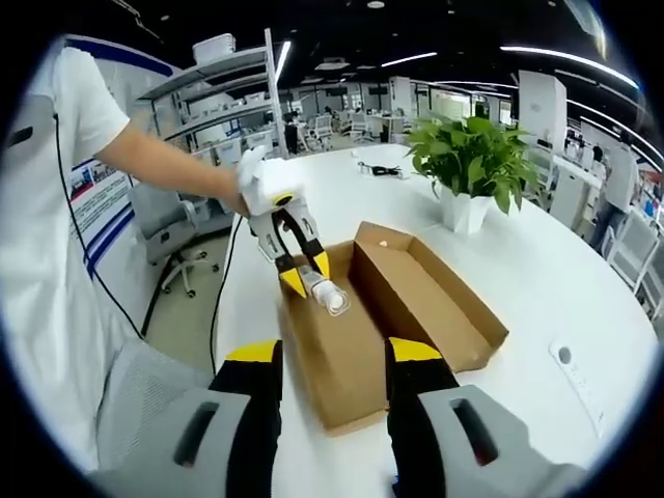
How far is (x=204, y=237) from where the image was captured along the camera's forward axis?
2227mm

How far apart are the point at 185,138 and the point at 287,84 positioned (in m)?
3.969

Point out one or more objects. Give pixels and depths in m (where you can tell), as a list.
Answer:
- bottle [330, 297]: 0.243 m
- box [342, 353]: 0.318 m
- plant [475, 157]
- lid [431, 288]: 0.366 m

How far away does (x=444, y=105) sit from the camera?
4.411 meters

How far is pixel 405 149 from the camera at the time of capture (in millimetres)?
1405

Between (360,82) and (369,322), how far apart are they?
7089mm

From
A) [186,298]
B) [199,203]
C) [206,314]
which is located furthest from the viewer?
[199,203]

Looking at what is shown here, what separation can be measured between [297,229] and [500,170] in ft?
1.567

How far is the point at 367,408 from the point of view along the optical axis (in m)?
0.238

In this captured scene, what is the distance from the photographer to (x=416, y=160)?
58.1cm

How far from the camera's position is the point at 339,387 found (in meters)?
0.270

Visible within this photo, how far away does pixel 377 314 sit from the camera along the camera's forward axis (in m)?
0.368

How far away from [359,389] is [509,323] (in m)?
0.308

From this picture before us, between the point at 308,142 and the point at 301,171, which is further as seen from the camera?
the point at 308,142

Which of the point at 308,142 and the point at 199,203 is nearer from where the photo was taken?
the point at 199,203

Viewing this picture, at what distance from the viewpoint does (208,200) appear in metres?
2.086

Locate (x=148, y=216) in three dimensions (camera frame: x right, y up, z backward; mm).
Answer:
(-1663, 259, -1435)

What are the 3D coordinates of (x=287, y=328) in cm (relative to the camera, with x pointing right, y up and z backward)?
(-8.4, -15.3, -37.5)
